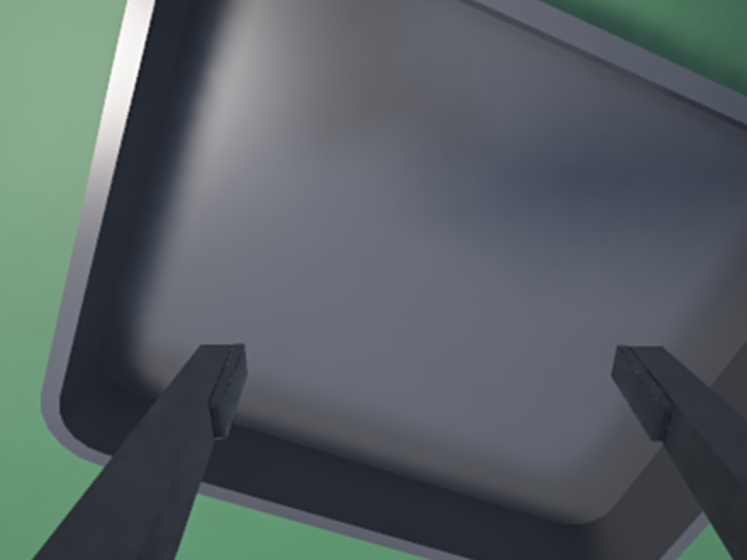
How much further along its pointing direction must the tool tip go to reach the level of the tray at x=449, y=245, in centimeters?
Depth-wise, along the approach, the tray at x=449, y=245 lies in front of the fingers by 8.2 centimeters.
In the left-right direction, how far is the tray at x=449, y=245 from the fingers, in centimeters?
To be in line with the tray at x=449, y=245, the fingertips should slide 1.5 centimeters right.
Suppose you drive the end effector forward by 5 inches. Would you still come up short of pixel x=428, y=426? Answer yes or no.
No
